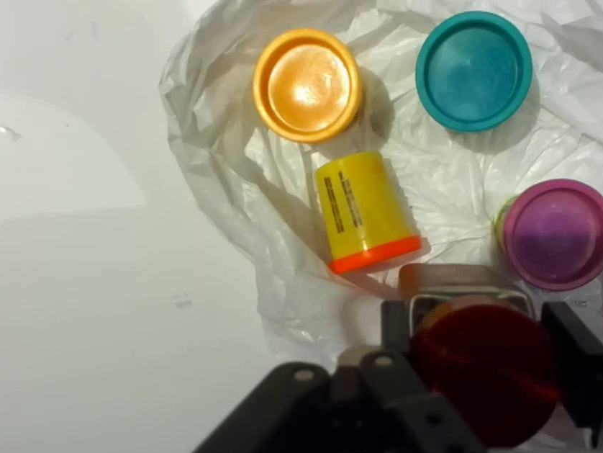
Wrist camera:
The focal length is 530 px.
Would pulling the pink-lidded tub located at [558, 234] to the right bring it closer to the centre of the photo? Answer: no
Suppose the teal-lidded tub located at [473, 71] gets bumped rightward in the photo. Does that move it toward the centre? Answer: no
